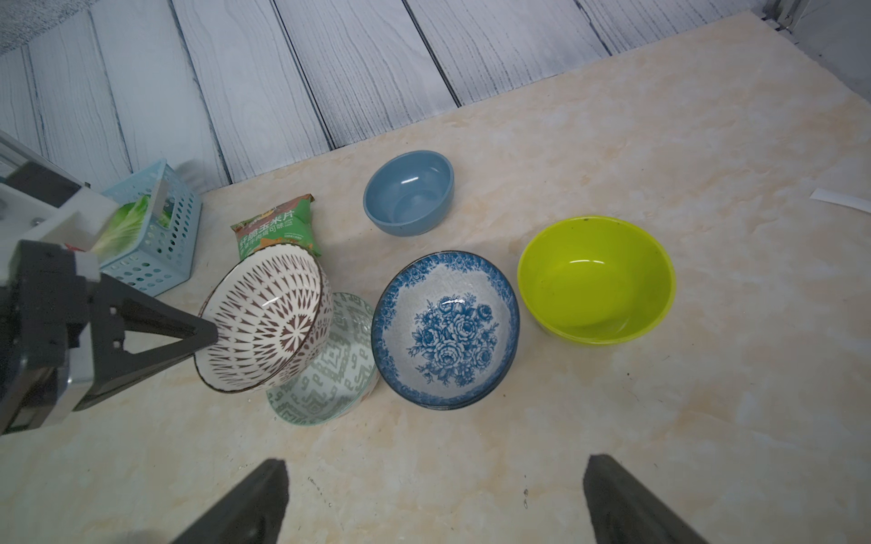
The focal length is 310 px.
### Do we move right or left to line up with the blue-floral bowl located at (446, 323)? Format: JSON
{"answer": "right"}

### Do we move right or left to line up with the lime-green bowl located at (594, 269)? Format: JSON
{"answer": "right"}

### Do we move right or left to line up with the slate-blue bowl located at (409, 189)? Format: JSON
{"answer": "left"}

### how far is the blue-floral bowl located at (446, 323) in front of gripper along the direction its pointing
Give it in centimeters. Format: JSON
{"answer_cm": 16.9}

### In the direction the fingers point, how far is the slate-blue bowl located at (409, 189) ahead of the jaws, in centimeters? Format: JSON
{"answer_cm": 35.0}

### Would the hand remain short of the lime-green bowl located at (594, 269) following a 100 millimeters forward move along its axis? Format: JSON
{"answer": true}

